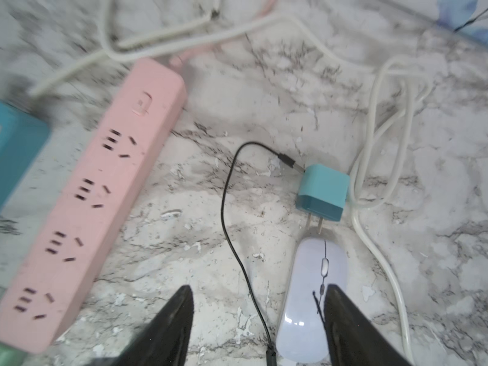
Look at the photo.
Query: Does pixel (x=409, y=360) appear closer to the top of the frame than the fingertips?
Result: no
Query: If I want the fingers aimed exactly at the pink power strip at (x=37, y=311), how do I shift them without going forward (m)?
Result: left by 0.161; down by 0.060
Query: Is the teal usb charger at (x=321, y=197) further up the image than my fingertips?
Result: yes
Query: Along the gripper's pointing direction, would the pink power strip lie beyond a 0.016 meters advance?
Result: yes
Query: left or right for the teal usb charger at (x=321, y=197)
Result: right
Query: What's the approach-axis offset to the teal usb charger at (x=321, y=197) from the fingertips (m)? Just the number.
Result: 0.102
